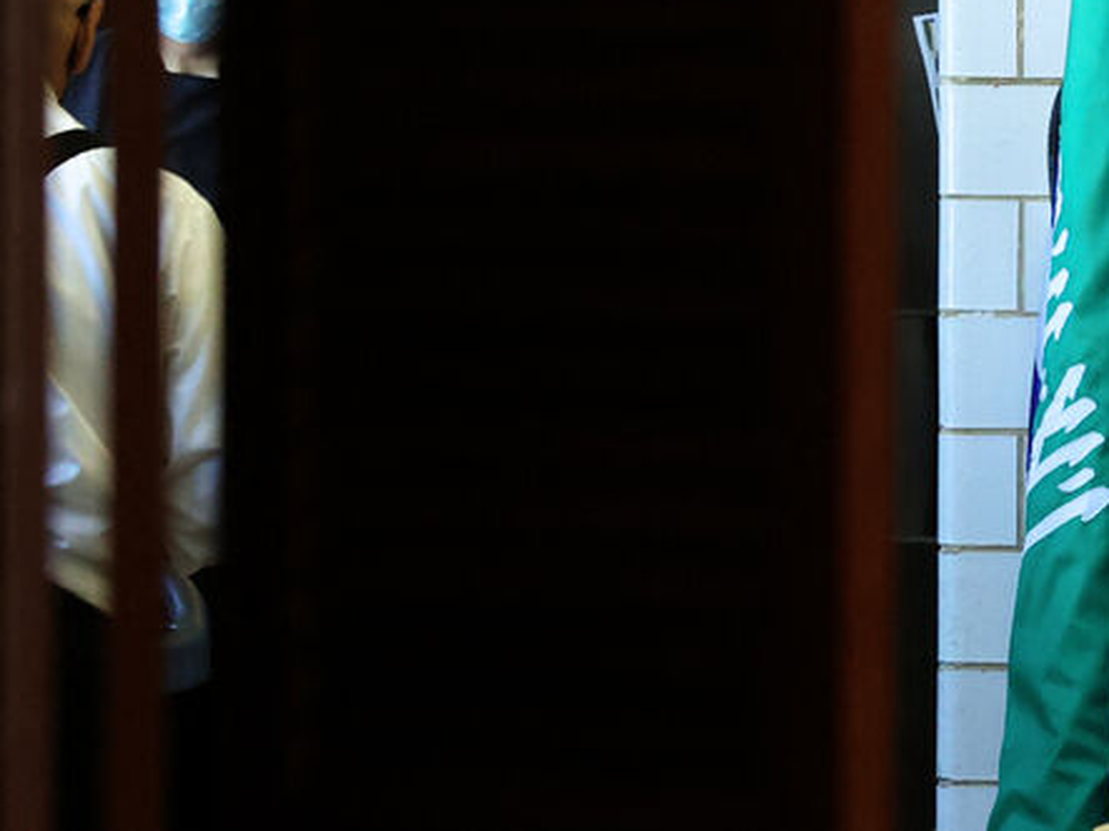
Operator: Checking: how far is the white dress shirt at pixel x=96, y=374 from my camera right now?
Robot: 9.6 feet
